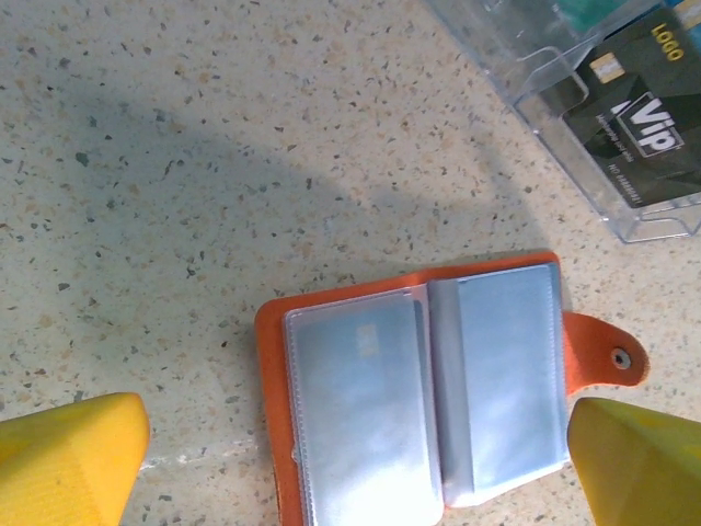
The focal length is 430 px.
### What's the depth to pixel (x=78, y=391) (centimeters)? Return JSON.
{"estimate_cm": 13.3}

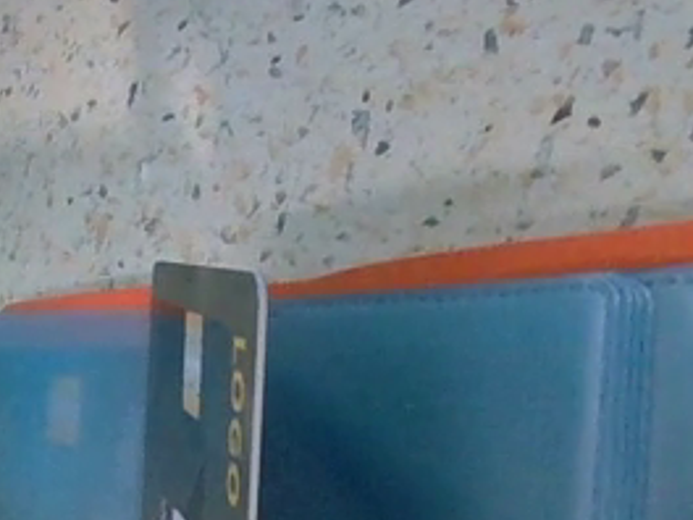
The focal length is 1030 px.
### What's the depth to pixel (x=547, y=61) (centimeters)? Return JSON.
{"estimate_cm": 12.8}

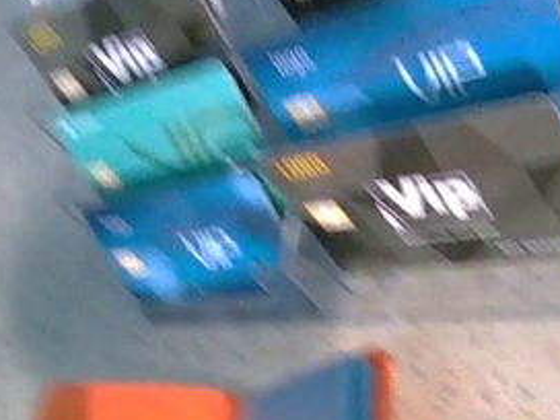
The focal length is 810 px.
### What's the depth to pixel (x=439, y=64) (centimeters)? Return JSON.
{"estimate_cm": 20.7}

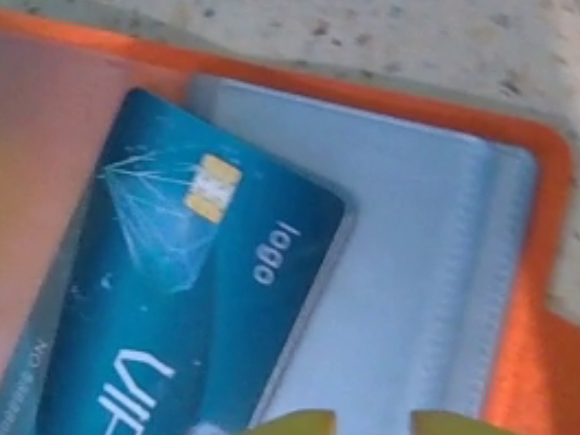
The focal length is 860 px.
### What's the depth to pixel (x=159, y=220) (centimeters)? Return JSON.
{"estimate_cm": 16.8}

